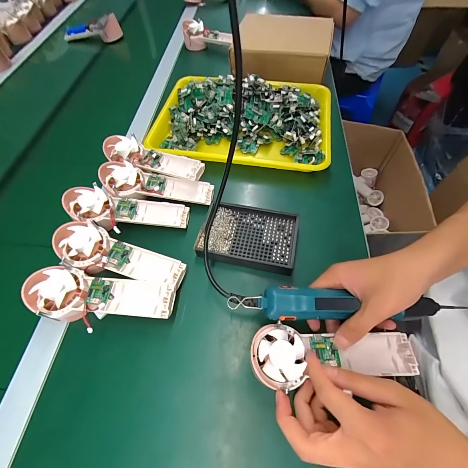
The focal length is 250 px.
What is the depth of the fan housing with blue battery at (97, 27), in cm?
70.3
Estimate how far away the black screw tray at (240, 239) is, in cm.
35.9
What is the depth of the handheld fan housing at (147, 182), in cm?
39.9
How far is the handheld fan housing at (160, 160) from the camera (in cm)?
42.3
